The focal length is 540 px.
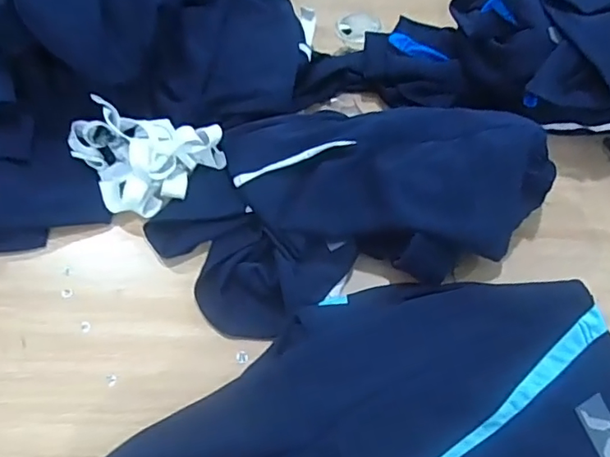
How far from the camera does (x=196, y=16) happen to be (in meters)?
0.607

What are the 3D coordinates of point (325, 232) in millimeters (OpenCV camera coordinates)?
(20, 4, 514)

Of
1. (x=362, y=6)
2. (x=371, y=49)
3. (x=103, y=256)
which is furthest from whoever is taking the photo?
(x=362, y=6)

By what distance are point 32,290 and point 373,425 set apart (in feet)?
1.186

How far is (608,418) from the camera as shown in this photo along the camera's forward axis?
0.407 metres

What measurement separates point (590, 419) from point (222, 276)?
0.339 meters

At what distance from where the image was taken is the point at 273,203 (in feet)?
1.733

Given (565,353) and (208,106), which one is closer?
(565,353)

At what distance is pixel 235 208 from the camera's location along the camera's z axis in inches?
21.79

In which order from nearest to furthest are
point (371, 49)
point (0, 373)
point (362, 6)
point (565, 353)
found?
1. point (565, 353)
2. point (0, 373)
3. point (371, 49)
4. point (362, 6)

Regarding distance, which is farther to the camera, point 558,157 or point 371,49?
point 371,49

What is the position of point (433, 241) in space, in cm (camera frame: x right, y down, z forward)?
(11.8, 1.2, 48.6)

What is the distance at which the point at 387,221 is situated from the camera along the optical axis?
504mm

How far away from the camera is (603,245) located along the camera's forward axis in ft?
1.695

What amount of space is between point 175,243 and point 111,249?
6.6 cm

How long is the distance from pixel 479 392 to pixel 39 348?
0.396m

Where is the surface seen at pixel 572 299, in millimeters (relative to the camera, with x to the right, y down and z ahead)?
(230, 61, 447)

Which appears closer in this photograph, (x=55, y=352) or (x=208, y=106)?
(x=55, y=352)

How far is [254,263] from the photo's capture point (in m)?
0.510

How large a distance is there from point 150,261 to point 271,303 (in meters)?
0.139

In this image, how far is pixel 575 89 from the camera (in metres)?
0.520

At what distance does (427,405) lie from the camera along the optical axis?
16.52 inches

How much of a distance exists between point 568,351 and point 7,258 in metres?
0.548
